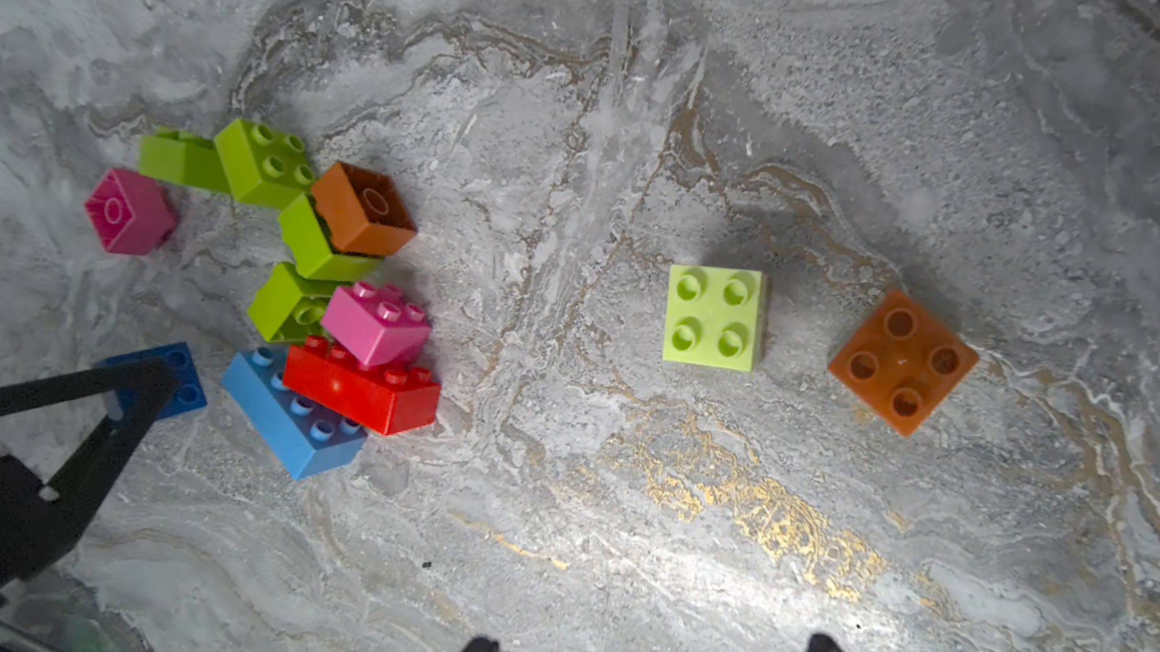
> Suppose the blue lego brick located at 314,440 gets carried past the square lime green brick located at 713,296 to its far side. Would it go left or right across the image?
right
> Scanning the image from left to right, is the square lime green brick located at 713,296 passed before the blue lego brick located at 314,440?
no
